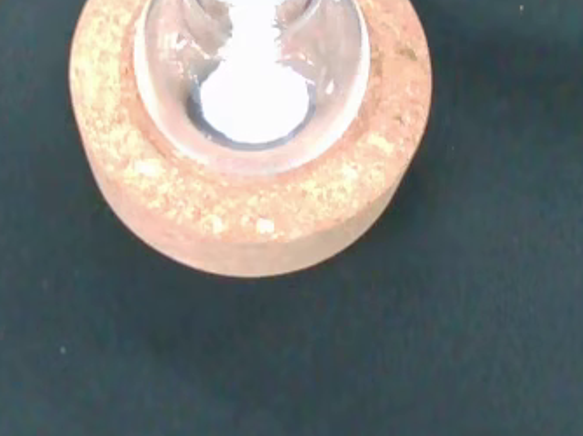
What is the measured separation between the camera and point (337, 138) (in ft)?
0.751

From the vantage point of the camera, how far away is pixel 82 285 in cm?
24.3

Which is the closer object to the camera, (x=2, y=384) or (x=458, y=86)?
(x=2, y=384)

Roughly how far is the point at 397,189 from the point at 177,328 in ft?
0.205

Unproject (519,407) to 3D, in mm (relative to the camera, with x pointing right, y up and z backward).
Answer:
(52, -43, -243)

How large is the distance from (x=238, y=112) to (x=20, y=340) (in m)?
0.072

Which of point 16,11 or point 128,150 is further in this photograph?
point 16,11

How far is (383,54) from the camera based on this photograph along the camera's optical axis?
0.237 m

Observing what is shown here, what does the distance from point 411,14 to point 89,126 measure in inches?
2.99

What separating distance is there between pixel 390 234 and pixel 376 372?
33 mm

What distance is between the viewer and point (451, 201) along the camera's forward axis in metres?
0.257

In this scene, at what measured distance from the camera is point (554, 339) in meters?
0.249

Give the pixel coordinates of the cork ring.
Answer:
(226, 220)

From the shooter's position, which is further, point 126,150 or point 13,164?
point 13,164

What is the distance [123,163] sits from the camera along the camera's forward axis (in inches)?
8.82

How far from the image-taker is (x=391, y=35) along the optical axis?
23.8 centimetres

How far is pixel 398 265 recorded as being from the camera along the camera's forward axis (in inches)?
9.88

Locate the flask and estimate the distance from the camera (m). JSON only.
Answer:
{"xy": [318, 34], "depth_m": 0.222}

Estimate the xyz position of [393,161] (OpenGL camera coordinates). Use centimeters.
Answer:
(2.2, 1.2, -22.9)
